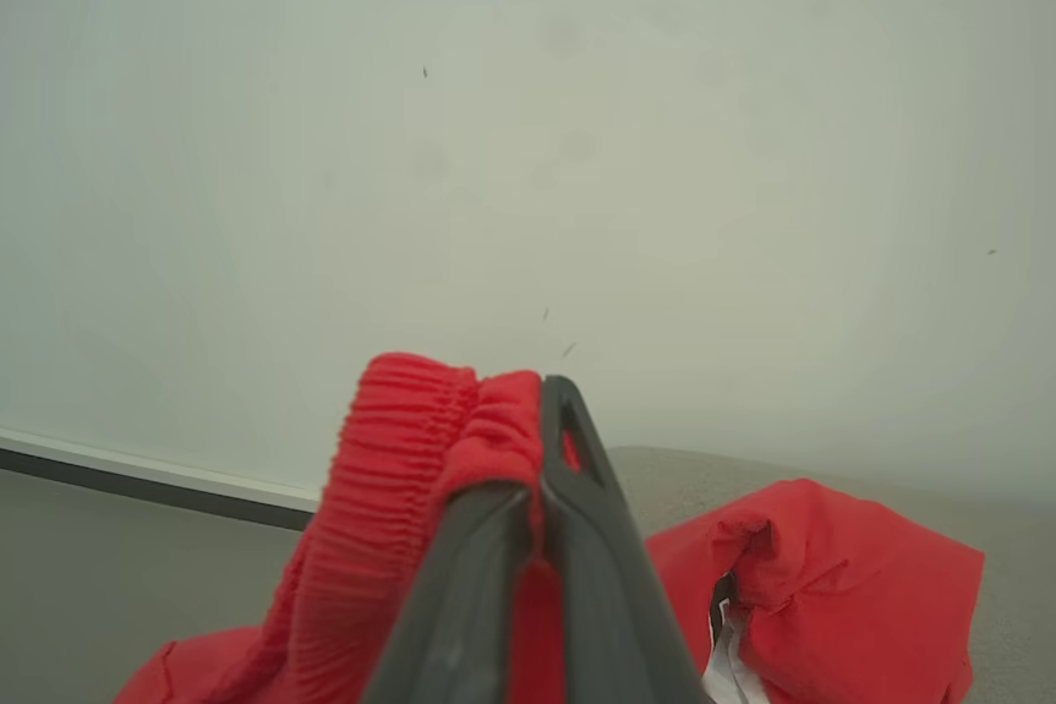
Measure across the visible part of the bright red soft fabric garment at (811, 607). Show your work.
Actual size ~ 12.0 cm
Edge pixels: (768, 698), (862, 501)
Apparent size = sqrt((862 - 768)**2 + (698 - 501)**2) = 218 px
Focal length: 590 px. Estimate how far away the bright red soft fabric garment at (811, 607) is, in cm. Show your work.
Distance = focal length * actual size / apparent size = 590 * 12.0 / 218 = 32.5 cm
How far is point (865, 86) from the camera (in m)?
0.490
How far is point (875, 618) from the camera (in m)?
0.304
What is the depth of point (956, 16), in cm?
45.2
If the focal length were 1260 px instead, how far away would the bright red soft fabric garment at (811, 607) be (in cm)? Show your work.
Distance = focal length * actual size / apparent size = 1260 * 12.0 / 218 = 69.4 cm
